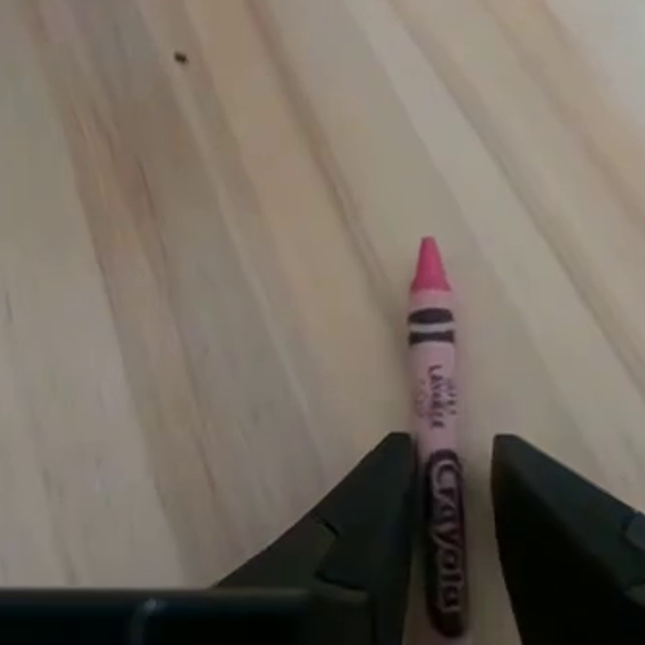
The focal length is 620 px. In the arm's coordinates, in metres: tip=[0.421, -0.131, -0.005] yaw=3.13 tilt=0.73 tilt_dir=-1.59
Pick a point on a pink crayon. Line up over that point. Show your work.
Pink crayon: pixel (434, 416)
Where the gripper would land: (461, 457)
Error right in the picture: about -0.005 m
Error up in the picture: about 0.006 m
Picture right, in the arm's axes = (cos(yaw), sin(yaw)) = (cos(3.13), sin(3.13)) = (-1.000, 0.012)
Picture up, in the arm's axes = (-sin(yaw), cos(yaw)) = (-0.012, -1.000)
Move = error right * picture right + error up * picture up = -0.005 * (-1.000, 0.012) + 0.006 * (-0.012, -1.000) = (0.005, -0.006) m
Goal = tip + move = (0.421, -0.131) + (0.005, -0.006) = (0.426, -0.137) m
Distance to move = sqrt(0.005^2 + (-0.006)^2) = 0.008 m
Lined up already (within 0.02 m)? 0.008 < 0.02, so yes
